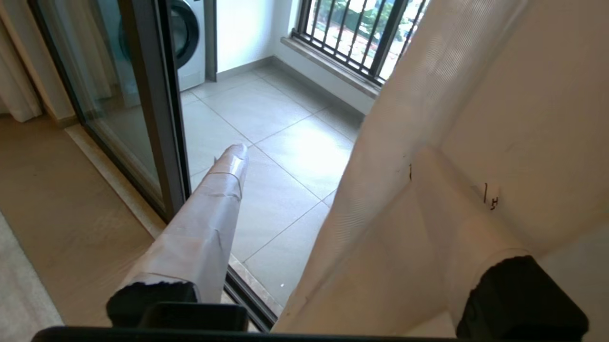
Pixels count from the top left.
[INFO] 3D distance between pixel <25, 327> and pixel <212, 115>: 149cm
[INFO] distance camera to pixel <149, 226>: 145cm
[INFO] d(pixel <149, 226>, pixel <19, 299>): 51cm
[INFO] depth to pixel <212, 115>: 216cm
[INFO] depth to pixel <25, 327>: 108cm
[INFO] distance from camera to pixel <19, 299>: 114cm
